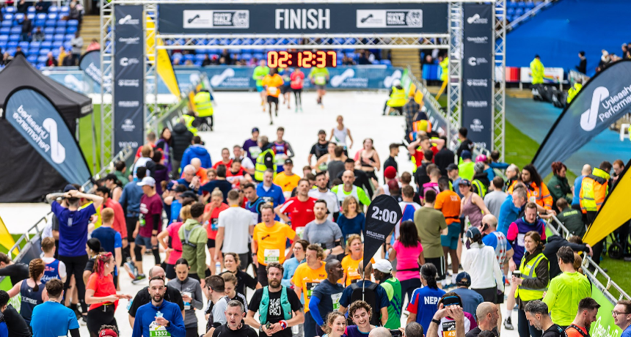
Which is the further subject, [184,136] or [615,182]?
[184,136]

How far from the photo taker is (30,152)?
726 inches

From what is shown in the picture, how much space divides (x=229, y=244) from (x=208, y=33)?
9.32 metres

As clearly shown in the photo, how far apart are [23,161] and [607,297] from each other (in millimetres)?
13807

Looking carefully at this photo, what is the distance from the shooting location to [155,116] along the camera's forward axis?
2086cm

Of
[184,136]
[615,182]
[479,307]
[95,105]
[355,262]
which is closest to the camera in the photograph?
[479,307]

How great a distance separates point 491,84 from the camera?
19141 mm

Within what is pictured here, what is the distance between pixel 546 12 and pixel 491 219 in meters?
20.6

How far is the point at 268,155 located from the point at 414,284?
6.06 m

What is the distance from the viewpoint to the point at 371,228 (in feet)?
26.7

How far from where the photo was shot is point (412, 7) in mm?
18906

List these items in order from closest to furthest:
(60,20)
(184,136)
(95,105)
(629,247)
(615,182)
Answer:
(615,182)
(629,247)
(184,136)
(95,105)
(60,20)

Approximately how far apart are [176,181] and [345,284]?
18.2 feet

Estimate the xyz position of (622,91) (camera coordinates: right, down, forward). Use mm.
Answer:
(5227, -1305, 13680)

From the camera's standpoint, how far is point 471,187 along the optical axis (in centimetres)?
1210

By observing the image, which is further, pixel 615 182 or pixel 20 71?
pixel 20 71

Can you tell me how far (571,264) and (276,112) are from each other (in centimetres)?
1850

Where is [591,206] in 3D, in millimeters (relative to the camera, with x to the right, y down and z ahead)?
(4497, 617, 13117)

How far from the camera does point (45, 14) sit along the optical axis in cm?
4053

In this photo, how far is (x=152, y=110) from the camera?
25719 mm

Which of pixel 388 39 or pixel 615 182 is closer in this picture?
pixel 615 182

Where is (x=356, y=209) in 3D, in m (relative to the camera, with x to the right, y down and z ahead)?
(0.59, 0.59, 11.63)

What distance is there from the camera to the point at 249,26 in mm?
19016
